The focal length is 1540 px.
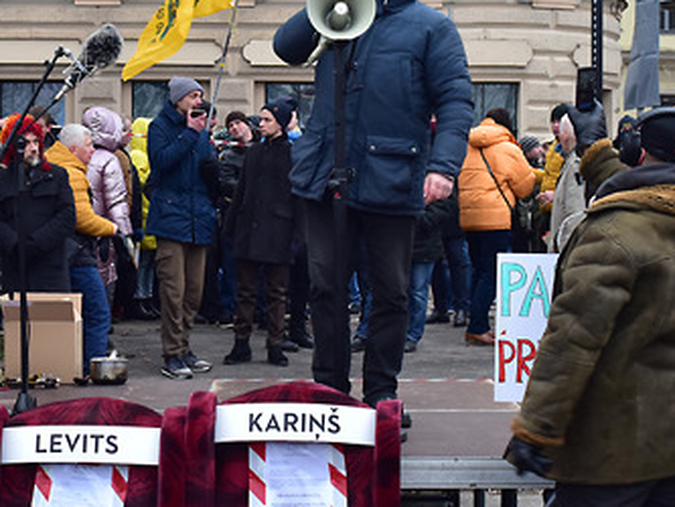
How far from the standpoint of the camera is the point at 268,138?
1241 centimetres

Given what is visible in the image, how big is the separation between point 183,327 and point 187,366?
29cm

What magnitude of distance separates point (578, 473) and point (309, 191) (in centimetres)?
201

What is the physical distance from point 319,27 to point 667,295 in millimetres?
1924

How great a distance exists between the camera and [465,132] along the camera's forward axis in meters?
6.51

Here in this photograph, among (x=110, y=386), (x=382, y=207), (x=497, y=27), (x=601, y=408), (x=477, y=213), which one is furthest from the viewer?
(x=497, y=27)

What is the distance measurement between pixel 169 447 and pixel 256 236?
266 inches

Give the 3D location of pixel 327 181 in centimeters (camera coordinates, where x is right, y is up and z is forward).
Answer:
(-4, 30, 647)

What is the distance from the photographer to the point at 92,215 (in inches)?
464

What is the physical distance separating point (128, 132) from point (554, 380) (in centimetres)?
1062

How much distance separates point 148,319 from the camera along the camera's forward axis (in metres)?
15.7

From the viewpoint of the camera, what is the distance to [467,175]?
13870mm

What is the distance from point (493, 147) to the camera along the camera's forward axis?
1424 cm

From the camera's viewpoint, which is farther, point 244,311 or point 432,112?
point 244,311

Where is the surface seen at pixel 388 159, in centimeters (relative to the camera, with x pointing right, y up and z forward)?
(21, 40, 652)

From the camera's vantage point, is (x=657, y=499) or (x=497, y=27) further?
(x=497, y=27)

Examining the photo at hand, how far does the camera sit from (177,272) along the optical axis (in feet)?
37.5

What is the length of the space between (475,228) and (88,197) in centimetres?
374

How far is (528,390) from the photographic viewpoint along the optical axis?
5.08 metres

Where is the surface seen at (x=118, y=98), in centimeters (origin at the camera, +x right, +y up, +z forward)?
(-408, 289, 2848)

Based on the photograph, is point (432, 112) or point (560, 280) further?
point (432, 112)

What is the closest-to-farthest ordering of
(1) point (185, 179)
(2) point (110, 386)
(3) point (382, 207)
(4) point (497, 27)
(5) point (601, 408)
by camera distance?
(5) point (601, 408) → (3) point (382, 207) → (2) point (110, 386) → (1) point (185, 179) → (4) point (497, 27)

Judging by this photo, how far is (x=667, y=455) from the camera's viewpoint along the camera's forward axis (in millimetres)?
5112
